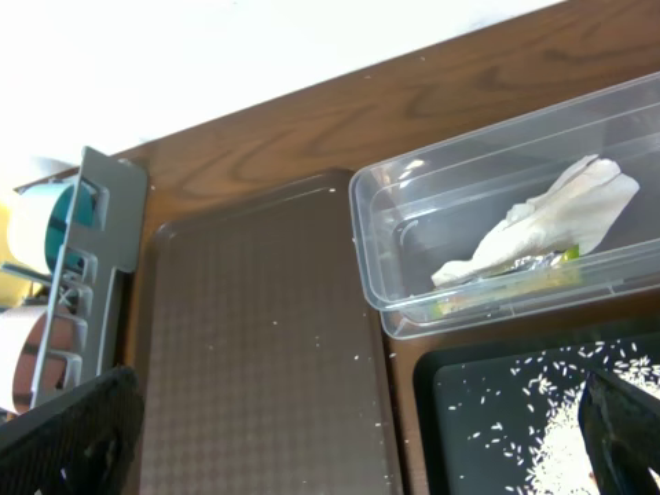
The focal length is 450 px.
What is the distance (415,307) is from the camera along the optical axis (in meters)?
0.37

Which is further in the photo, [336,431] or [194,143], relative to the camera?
[194,143]

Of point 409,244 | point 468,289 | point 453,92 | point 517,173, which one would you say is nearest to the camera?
point 468,289

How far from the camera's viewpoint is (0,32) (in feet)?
1.69

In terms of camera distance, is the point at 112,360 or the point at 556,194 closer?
the point at 556,194

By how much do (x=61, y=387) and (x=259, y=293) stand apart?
0.23 meters

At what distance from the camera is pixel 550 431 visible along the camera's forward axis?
348 mm

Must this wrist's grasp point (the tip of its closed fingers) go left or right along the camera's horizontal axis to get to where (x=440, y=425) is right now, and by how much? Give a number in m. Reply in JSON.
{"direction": "right", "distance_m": 0.092}

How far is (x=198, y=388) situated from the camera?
495mm

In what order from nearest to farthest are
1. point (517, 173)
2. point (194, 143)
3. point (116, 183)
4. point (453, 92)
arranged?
point (517, 173) < point (453, 92) < point (116, 183) < point (194, 143)

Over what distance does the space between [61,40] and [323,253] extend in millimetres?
392

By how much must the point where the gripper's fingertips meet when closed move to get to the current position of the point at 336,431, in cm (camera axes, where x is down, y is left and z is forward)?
(13.7, -0.1, 32.3)

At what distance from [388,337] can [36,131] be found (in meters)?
0.58

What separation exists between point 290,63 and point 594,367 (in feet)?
1.56

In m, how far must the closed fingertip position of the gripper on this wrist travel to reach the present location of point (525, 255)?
0.33

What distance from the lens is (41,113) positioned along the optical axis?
62.6 centimetres

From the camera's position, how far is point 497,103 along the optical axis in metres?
0.48

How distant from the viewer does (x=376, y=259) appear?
380 millimetres

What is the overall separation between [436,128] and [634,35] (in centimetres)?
22.4

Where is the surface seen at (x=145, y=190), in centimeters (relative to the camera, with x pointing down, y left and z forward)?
(-8.1, 26.2, 64.9)

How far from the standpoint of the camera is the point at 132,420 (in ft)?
0.31

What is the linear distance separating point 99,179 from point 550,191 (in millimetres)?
529

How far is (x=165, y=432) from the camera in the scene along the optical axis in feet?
1.61

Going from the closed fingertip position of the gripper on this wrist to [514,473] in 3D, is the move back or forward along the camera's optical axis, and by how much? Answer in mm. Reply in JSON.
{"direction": "forward", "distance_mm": 253}

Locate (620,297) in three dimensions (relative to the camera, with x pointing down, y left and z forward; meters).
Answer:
(0.042, -0.246, 0.361)

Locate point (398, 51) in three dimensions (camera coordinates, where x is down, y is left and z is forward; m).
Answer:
(-0.248, -0.087, 0.557)
